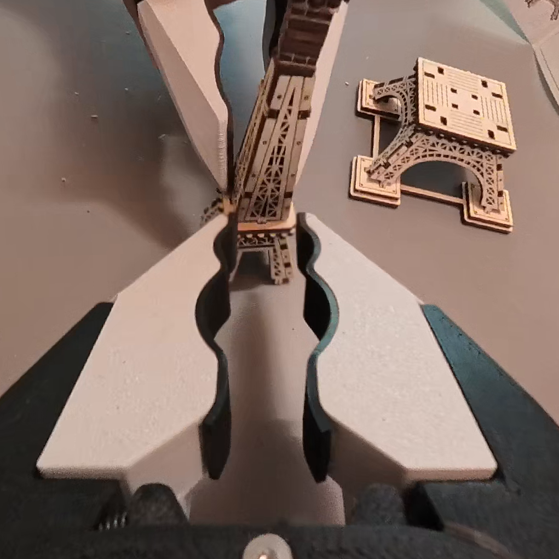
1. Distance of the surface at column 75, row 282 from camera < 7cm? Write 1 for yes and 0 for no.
0
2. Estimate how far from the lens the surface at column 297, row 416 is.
Approximately 16.7cm.
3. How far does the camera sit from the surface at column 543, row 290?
Approximately 21.3cm.
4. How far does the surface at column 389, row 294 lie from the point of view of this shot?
Approximately 9.8cm.
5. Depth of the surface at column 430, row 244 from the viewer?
Approximately 21.3cm.
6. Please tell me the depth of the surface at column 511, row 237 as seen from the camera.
Approximately 22.4cm.
